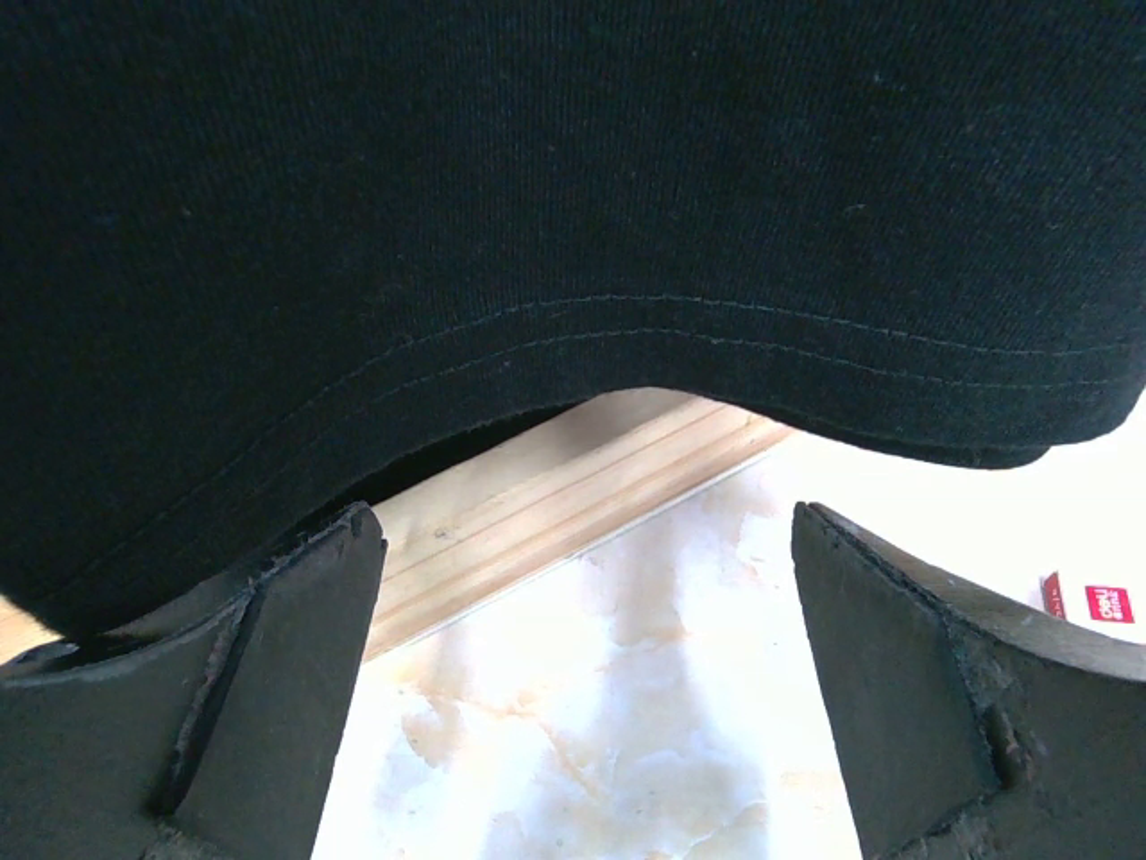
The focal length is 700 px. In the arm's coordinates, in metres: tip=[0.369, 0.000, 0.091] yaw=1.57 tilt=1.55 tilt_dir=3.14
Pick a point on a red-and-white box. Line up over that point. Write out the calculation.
Red-and-white box: pixel (1103, 608)
Going straight down, the gripper lands at: (621, 657)
Gap right in the picture ≈ 0.134 m
Gap up in the picture ≈ 0.003 m
Picture right, in the arm's axes = (cos(yaw), sin(yaw)) = (cos(1.57), sin(1.57)) = (0.001, 1.000)
Picture up, in the arm's axes = (-sin(yaw), cos(yaw)) = (-1.000, 0.001)
Move = gap right · picture right + gap up · picture up = 0.134 · (0.001, 1.000) + 0.003 · (-1.000, 0.001) = (-0.003, 0.134) m
Target = tip + move = (0.369, 0.000) + (-0.003, 0.134) = (0.366, 0.134) m
Distance to move = √((-0.003)² + 0.134²) = 0.134 m
Lined up to begin with (within 0.02 m)? 0.134 ≥ 0.02, so no
